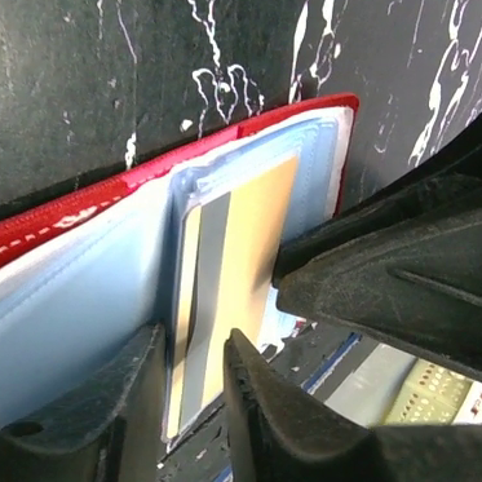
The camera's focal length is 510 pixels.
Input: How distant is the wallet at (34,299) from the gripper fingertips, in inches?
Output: approx. 2.3 inches
